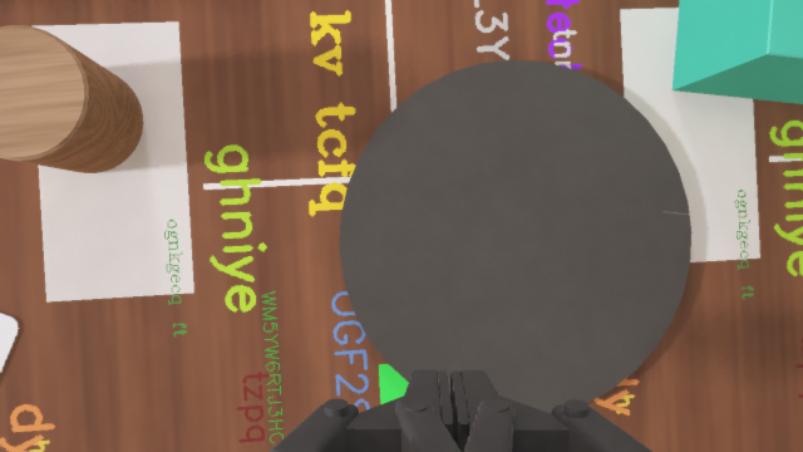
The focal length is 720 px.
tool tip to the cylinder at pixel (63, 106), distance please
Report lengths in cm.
10.5 cm from the fingertips.
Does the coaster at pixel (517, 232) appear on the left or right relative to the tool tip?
Looks like right.
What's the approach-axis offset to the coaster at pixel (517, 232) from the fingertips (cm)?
The coaster at pixel (517, 232): 5.5 cm.
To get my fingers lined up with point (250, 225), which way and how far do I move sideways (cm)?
Just about 5.4 cm left.
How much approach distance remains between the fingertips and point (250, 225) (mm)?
About 52 mm, forward only.
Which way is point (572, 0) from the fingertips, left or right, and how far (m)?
Maybe 0.040 m right.
